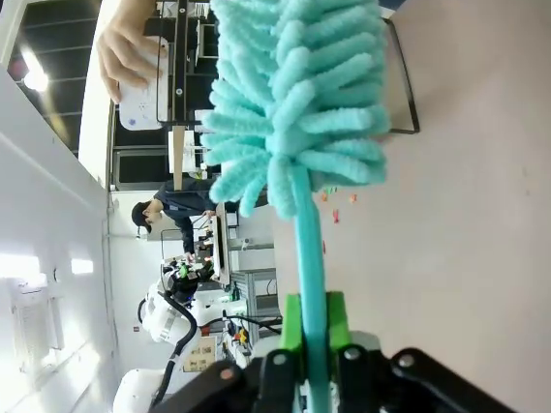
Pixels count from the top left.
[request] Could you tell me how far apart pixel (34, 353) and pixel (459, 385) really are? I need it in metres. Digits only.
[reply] 3.477
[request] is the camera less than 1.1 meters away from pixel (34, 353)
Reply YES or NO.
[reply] NO
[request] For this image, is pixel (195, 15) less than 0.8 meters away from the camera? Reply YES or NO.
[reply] YES
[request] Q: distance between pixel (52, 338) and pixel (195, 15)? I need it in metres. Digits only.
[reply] 3.716
